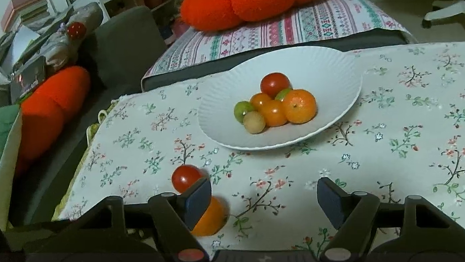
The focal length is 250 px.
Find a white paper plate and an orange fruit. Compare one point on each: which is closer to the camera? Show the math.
White paper plate: pixel (328, 72), depth ≈ 31.8 cm
Orange fruit: pixel (300, 109), depth ≈ 25.2 cm
Depths: 25.2 < 31.8
Answer: orange fruit
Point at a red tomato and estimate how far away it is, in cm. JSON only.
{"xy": [185, 175], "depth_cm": 23.4}
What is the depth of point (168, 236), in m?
0.064
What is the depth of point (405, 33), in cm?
37.3
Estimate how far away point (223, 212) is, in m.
0.213
